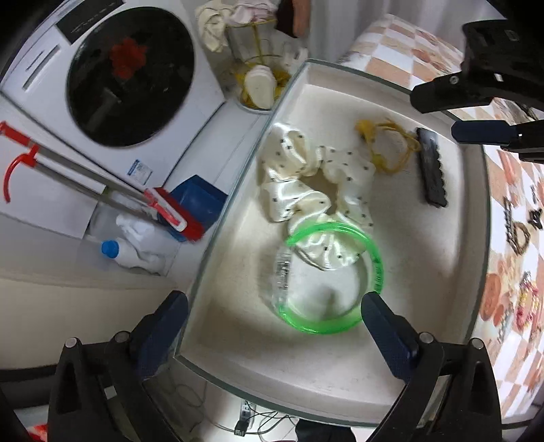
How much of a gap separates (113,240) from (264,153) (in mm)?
701

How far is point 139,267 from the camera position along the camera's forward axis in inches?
25.97

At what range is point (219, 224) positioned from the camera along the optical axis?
0.14 metres

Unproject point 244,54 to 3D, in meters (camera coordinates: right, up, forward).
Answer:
(-0.171, 1.006, 0.864)

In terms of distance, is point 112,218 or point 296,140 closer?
point 296,140

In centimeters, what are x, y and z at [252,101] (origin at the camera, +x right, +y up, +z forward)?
(-10.0, 58.7, 80.5)

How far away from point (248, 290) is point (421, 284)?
5.54 inches

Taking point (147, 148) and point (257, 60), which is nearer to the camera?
point (147, 148)

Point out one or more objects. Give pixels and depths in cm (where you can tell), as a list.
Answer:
- red-handled mop (85, 170)
- black hair clip (430, 167): 14.8 cm
- green bangle (320, 328)
- cream dotted scrunchie (306, 177): 14.5 cm
- washing machine (129, 75)
- white tray (252, 160): 14.2 cm

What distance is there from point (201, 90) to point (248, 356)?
92.4 centimetres

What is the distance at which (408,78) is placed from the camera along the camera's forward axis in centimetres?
18.7

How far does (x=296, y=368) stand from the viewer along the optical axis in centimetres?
13.7

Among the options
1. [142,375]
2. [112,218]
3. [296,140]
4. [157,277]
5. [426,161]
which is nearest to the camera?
[142,375]

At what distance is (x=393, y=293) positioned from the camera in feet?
0.46

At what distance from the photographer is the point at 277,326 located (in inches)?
5.70

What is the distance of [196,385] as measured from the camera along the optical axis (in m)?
0.65

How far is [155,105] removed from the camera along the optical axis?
0.54 meters

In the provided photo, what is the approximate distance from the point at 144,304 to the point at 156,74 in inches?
30.18
